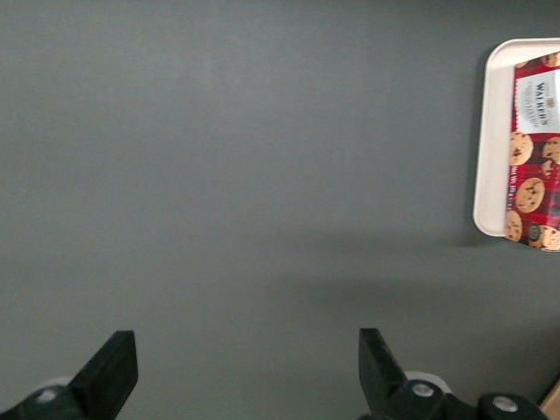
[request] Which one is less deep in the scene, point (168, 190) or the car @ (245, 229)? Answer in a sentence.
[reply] I can't spot any car.
